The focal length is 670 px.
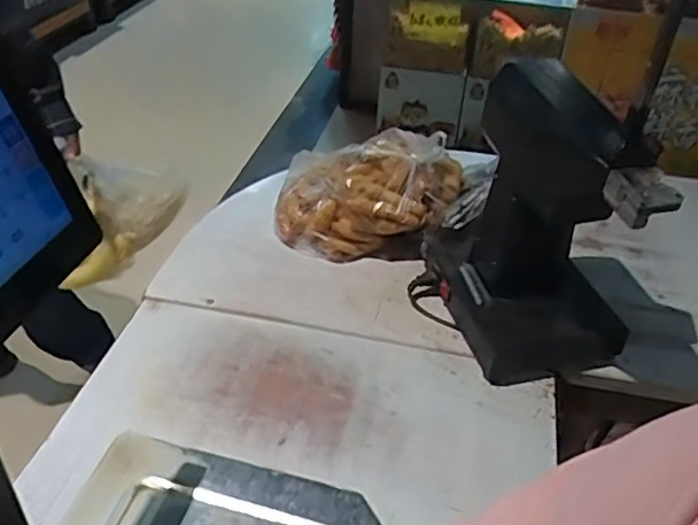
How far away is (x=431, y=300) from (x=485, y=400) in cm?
19.7

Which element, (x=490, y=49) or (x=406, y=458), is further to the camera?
(x=490, y=49)

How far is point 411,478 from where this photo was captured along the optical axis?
0.80 m

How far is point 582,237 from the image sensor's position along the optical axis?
1.13 metres

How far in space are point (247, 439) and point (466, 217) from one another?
0.47m

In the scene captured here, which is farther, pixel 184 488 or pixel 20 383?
pixel 20 383

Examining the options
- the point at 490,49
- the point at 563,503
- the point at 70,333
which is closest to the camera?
the point at 563,503

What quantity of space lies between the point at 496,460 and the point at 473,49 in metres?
1.90

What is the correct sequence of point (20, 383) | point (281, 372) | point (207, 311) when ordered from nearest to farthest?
1. point (281, 372)
2. point (207, 311)
3. point (20, 383)

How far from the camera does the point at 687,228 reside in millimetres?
1047

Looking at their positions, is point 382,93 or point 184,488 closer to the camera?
point 184,488

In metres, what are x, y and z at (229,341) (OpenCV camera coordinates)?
(-0.172, 0.114, 0.961)

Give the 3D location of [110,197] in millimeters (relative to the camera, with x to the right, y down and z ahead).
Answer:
(-500, -137, 1405)

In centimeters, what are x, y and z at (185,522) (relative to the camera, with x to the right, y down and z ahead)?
(-14.2, 22.5, 58.2)

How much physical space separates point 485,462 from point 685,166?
6.775ft

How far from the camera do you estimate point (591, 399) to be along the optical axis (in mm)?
947

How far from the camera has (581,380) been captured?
3.057 ft

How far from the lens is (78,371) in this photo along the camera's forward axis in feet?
6.09

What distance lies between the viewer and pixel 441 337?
982 mm

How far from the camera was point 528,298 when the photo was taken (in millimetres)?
921

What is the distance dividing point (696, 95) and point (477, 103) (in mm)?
697

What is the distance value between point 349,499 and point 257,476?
8.6cm

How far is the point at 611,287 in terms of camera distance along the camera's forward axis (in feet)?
3.32
